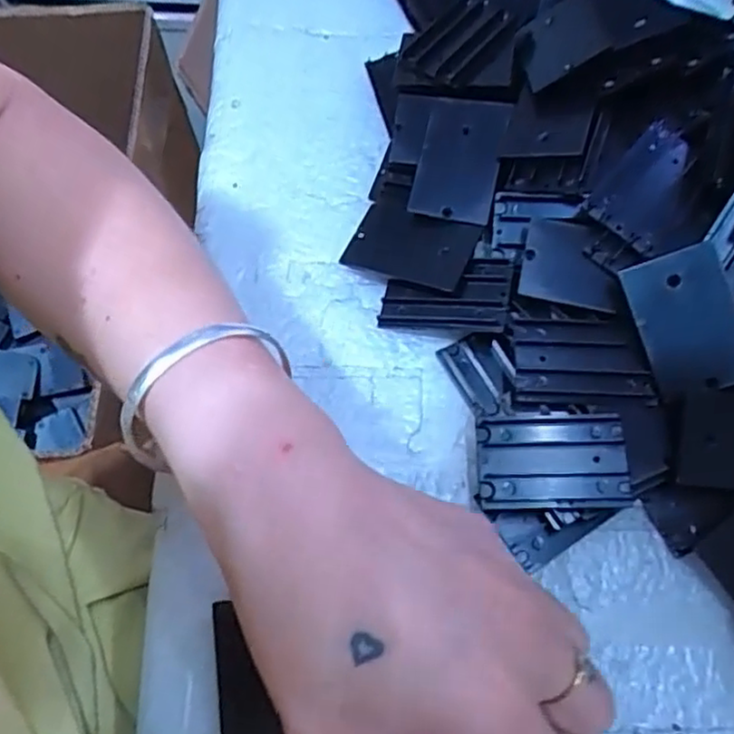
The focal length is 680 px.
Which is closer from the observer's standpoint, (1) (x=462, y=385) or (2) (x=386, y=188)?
(1) (x=462, y=385)

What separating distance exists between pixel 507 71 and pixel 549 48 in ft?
0.087

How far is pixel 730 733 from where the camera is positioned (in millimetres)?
238

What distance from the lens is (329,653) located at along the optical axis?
16.9 cm

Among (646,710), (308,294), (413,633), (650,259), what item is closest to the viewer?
(413,633)

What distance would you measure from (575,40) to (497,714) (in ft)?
0.981

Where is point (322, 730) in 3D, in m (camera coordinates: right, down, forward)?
(-0.011, 0.093, 0.174)

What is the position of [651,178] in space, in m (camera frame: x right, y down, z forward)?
(0.119, -0.079, 0.284)

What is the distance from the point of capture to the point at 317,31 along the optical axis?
363 mm

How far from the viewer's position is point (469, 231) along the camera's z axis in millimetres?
299

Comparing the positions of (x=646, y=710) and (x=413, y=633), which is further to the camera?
(x=646, y=710)

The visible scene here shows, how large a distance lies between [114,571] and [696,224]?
1.013ft

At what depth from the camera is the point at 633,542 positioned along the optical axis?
0.864ft

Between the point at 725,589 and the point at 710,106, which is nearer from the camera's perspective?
the point at 725,589

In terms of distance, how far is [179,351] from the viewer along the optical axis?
0.650ft

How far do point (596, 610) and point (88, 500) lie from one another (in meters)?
0.266

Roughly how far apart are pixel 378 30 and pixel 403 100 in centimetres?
6.9

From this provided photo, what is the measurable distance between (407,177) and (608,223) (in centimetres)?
9.3

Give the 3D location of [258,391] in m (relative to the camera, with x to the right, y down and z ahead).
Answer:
(-0.031, 0.007, 0.193)

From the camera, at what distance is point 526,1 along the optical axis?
344 mm

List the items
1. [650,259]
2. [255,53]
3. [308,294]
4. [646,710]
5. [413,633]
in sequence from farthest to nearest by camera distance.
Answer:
[255,53]
[308,294]
[650,259]
[646,710]
[413,633]

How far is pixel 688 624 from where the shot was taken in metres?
0.251

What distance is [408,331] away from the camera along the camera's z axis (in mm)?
296
